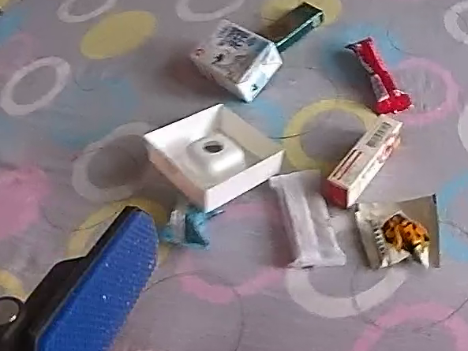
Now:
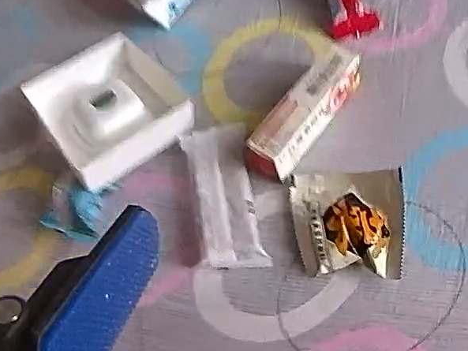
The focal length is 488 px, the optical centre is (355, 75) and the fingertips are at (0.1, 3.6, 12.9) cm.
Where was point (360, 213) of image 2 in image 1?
[408, 225]
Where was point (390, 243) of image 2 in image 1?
[430, 245]
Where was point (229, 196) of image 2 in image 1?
[313, 216]
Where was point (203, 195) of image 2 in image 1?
[294, 215]
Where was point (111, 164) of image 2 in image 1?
[218, 195]
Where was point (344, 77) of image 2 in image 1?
[391, 137]
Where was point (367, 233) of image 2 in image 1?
[414, 238]
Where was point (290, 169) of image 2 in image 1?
[355, 198]
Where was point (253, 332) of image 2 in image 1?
[334, 310]
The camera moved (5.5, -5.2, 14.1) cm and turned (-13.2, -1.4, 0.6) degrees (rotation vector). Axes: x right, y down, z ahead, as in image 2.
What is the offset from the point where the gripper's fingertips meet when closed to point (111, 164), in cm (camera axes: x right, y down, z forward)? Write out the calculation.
Same point in image 1: (218, 195)
Lens distortion: too large to triangulate
Depth by eye ≈ 29.1 cm
Right of the camera ≈ -16.2 cm
Down from the camera ≈ 5.9 cm
From the fingertips = (right, down, depth) - fingertips = (-16.2, 5.9, 29.1) - (0.1, 3.6, 12.9) = (-16.3, 2.3, 16.2) cm
Is that point where the fingertips would close? no
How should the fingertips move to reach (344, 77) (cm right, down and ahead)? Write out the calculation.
Same point in image 1: (391, 137)
Lens distortion: small
With the camera's turn undone = (391, 137) rotated by (13.2, 1.4, -0.6) degrees = (403, 24)
Disparity in x = 403 - 344 = 59 px
Pixels from centre = 403 - 355 = 48 px
Depth = (focal length · move right - pixels from centre · move ahead) / disparity = (488 · 5.5 - 48 · 14.1) / 59 = (2684 - 676.8) / 59 = 2007.2 / 59 = 34.0 cm
Right of the camera = (x - centre x) · depth / focal length = (344 - 355) · 34.0 / 488 = -0.8 cm
Down from the camera = (y - centre y) · depth / focal length = (77 - 75) · 34.0 / 488 = 0.1 cm
From the fingertips = (right, down, depth) - fingertips = (-0.8, 0.1, 34.0) - (0.1, 3.6, 12.9) = (-0.9, -3.5, 21.1) cm
Is that point where the fingertips would close? no
